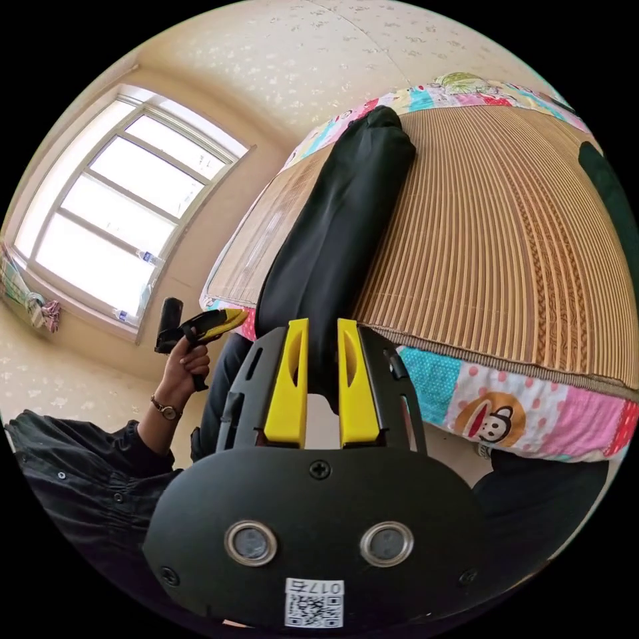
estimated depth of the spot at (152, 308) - 0.99m
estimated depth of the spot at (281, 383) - 0.08m
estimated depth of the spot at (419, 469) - 0.04m
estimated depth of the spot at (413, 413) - 0.07m
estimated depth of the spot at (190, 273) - 1.11m
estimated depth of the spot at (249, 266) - 0.51m
